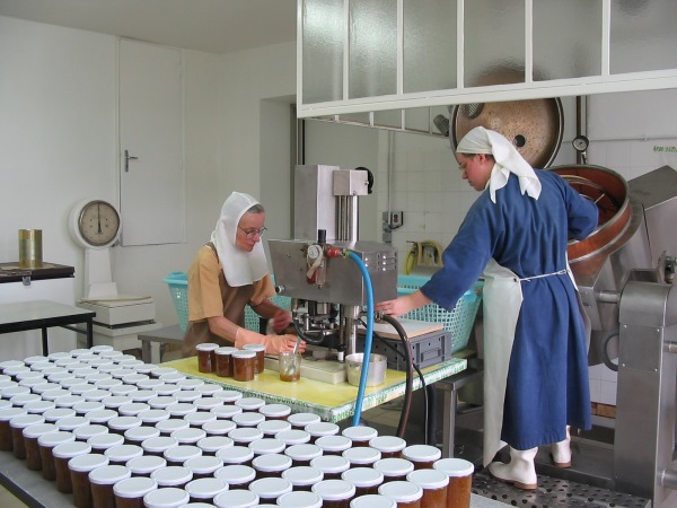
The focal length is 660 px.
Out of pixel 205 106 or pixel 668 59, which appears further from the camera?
pixel 205 106

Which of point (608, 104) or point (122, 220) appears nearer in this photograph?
point (608, 104)

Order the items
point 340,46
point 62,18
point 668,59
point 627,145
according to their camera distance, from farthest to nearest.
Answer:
point 62,18
point 627,145
point 340,46
point 668,59

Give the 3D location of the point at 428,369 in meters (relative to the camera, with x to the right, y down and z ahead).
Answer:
(0.30, 0.38, 2.19)

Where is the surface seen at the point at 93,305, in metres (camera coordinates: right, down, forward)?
(-1.88, 0.39, 5.04)

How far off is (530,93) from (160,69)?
4333mm

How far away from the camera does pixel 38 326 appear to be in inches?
152

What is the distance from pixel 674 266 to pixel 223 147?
474 cm

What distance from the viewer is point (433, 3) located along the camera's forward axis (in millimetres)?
2809

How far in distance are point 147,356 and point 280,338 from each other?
1316 millimetres

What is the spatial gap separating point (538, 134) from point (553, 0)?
0.84 metres

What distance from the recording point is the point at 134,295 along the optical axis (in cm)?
590

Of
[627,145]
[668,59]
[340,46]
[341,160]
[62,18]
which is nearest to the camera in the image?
[668,59]

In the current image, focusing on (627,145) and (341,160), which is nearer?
(627,145)

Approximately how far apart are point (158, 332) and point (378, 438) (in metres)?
2.05

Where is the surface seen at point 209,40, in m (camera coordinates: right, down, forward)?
(-1.14, -1.89, 5.84)

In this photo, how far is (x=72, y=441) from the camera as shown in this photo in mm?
1395

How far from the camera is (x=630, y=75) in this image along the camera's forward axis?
2.28 metres

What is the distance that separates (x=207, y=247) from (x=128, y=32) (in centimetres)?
370

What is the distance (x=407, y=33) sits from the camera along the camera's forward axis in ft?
9.47

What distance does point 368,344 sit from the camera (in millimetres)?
1845

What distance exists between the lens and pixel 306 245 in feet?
6.64

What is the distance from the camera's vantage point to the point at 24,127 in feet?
17.0
